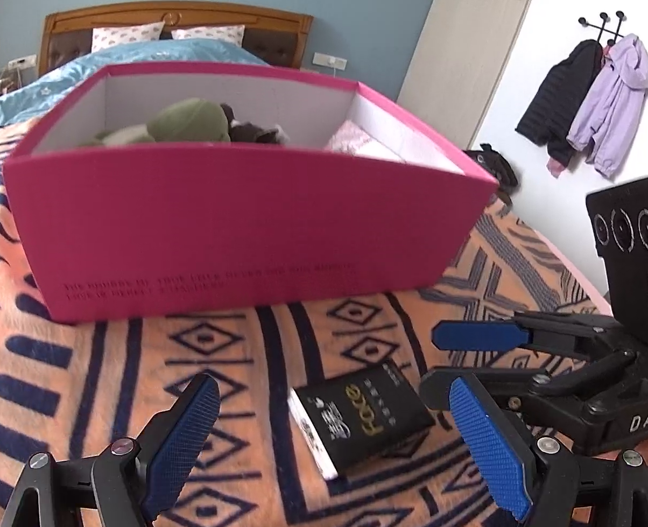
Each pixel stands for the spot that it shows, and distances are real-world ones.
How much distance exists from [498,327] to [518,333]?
14 mm

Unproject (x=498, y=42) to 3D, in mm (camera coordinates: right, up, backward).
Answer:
(1002, 1338, -1447)

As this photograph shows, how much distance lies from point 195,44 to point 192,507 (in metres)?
1.86

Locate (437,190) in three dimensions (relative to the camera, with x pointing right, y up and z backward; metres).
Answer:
(0.068, 0.045, -0.191)

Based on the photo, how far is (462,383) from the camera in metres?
0.10

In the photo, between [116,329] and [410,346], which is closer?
[116,329]

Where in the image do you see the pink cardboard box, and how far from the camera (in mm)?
(237,232), 162 mm

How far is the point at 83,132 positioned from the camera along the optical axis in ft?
0.66

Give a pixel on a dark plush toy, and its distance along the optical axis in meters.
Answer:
(248, 130), 0.272 meters

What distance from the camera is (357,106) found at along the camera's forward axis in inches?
14.32

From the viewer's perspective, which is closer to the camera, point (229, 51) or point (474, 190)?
point (474, 190)

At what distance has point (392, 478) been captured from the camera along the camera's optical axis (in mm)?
137

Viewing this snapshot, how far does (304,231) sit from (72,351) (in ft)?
0.49

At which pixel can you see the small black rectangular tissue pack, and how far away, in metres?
[361, 423], 0.143 metres

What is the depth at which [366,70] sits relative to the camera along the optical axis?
2.14 m

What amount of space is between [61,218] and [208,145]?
0.08m

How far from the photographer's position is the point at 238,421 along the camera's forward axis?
14.6 cm

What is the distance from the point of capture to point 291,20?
1714 millimetres

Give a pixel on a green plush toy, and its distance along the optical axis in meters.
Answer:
(189,122), 0.204 meters

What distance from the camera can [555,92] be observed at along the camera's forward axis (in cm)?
115.5

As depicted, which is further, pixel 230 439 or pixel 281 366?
pixel 281 366
